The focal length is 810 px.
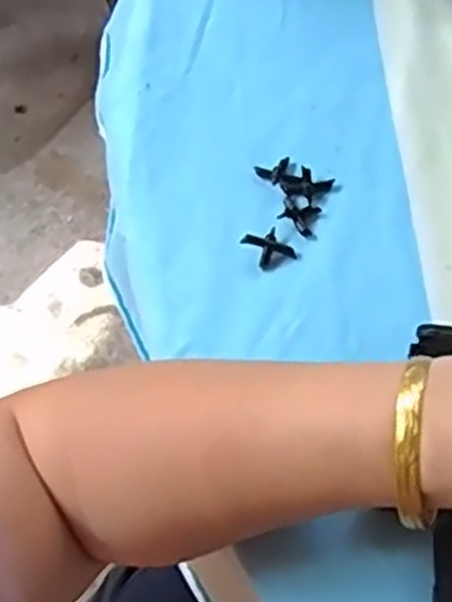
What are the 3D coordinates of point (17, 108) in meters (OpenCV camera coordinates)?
(-0.430, -0.404, 1.696)

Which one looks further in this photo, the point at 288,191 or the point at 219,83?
the point at 219,83

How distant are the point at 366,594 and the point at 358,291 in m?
0.135

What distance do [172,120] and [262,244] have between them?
0.107m

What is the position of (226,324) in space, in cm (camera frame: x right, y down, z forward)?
(0.0, 1.1, 39.4)

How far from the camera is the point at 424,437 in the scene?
25.4cm

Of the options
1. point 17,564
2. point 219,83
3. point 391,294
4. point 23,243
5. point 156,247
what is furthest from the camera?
point 23,243

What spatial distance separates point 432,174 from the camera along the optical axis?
413 millimetres

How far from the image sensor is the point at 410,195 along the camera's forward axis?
40.9 cm

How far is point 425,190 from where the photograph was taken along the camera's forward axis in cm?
40.9

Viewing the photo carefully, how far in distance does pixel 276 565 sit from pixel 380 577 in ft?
0.138

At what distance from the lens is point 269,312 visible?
39.3 centimetres

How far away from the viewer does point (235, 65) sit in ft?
1.559

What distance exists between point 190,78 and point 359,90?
101 mm

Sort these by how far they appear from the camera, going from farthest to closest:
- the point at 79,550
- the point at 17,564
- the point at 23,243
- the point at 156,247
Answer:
the point at 23,243 > the point at 156,247 > the point at 79,550 > the point at 17,564

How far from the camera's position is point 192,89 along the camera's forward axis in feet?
1.546

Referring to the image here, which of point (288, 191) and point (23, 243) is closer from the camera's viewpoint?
point (288, 191)

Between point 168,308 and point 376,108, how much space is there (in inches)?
6.46

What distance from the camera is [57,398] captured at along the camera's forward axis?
0.348 meters

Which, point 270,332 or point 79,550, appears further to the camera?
point 270,332

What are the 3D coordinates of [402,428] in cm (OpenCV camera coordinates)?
(5.7, 4.1, 25.9)

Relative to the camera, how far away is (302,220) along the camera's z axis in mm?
413

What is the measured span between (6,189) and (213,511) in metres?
1.394
